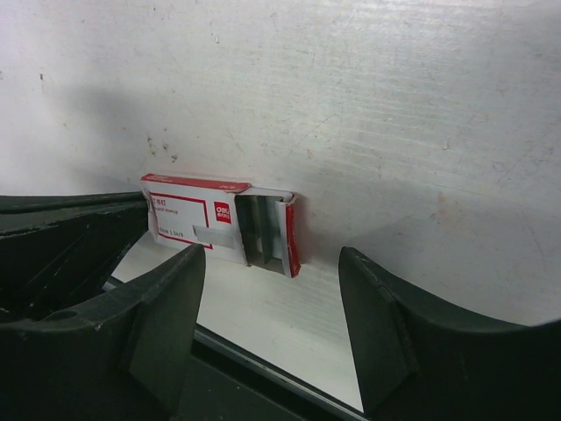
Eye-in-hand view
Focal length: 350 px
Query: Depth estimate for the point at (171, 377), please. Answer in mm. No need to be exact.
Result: around 103mm
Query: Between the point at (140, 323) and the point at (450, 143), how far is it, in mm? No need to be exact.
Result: around 106mm
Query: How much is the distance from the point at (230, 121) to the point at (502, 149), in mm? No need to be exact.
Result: around 105mm
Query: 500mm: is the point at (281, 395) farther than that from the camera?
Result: nope
